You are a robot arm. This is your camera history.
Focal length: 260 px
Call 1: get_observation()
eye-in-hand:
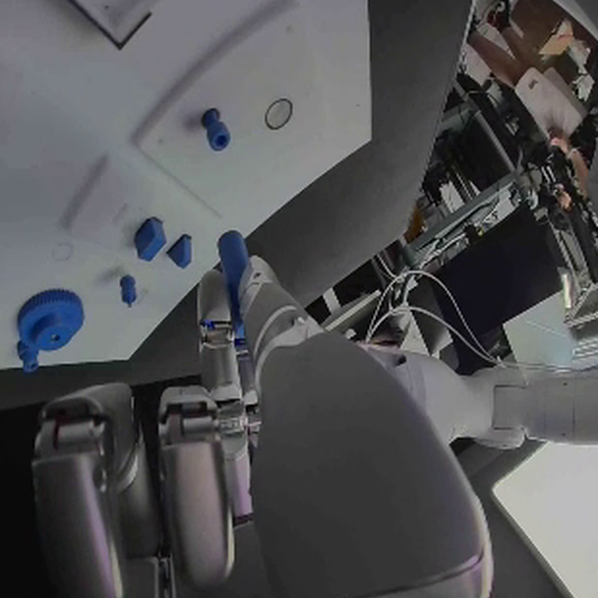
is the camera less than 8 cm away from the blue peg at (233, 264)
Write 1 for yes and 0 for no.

0

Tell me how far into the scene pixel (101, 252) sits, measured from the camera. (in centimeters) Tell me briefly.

About 17 cm.

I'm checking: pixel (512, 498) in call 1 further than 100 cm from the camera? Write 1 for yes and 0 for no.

1

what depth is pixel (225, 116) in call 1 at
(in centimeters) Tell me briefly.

Maybe 16 cm.

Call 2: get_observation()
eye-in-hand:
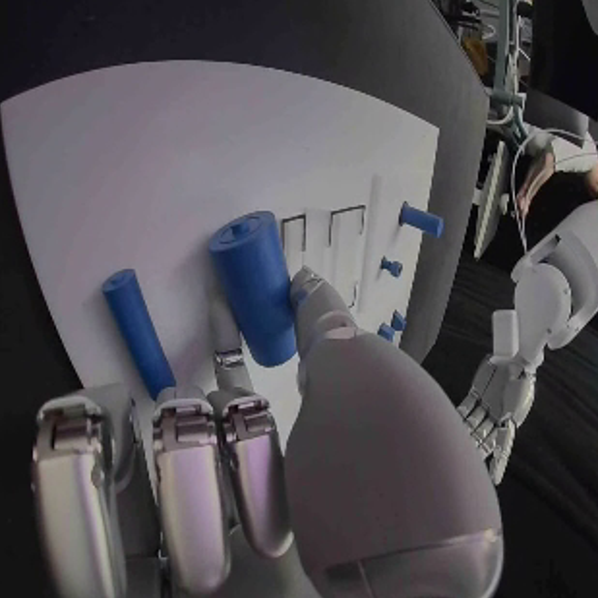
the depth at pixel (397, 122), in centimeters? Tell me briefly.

22 cm.

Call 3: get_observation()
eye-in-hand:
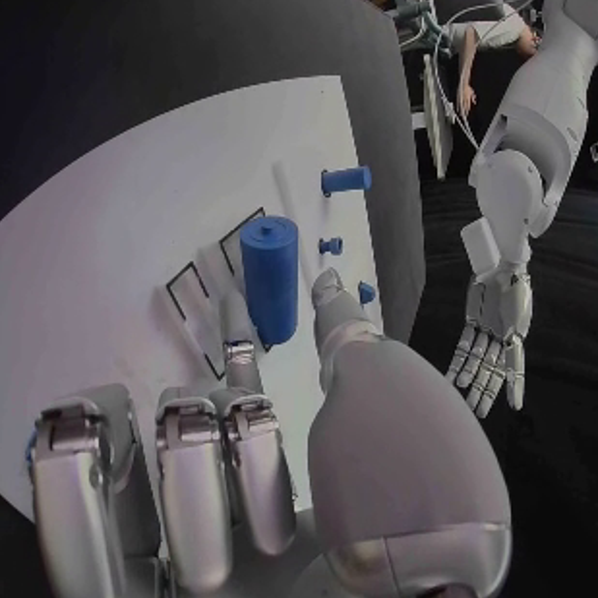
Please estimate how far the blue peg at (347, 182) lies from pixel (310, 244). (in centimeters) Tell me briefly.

About 6 cm, straight-line.

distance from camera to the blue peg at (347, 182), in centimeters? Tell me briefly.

Close to 23 cm.

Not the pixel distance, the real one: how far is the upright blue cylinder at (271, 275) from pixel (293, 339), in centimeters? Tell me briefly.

Best guess: 9 cm.

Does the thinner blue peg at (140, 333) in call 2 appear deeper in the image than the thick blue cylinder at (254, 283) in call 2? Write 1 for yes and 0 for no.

0

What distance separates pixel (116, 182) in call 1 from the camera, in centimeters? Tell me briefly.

14 cm from the camera.

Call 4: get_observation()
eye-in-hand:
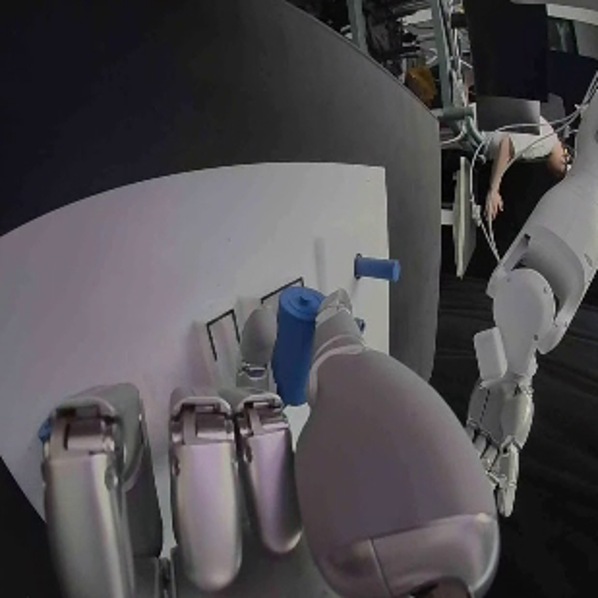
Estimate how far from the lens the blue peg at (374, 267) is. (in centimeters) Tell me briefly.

25 cm, roughly.

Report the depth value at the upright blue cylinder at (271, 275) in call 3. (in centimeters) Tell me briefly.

14 cm or so.

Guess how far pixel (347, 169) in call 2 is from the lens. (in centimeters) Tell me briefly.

Looks like 19 cm.

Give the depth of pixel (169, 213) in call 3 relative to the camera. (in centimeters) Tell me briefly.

I'd estimate 13 cm.

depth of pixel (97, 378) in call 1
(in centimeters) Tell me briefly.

Maybe 31 cm.

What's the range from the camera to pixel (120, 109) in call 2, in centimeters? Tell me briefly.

About 8 cm.

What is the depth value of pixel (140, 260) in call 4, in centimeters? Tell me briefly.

12 cm, roughly.

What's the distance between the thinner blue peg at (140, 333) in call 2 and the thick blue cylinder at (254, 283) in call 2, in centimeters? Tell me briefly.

I get 5 cm.

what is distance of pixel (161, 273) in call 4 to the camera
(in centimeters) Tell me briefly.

About 13 cm.

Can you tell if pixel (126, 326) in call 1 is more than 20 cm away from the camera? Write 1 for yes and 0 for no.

1

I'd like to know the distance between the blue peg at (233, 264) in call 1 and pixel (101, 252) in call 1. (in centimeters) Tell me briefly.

My estimate is 13 cm.

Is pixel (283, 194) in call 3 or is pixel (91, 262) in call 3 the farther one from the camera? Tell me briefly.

Pixel (283, 194) in call 3, by depth.

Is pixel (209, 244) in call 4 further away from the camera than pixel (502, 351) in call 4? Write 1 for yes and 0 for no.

0

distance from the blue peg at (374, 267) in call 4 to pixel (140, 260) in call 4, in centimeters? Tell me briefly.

My estimate is 20 cm.

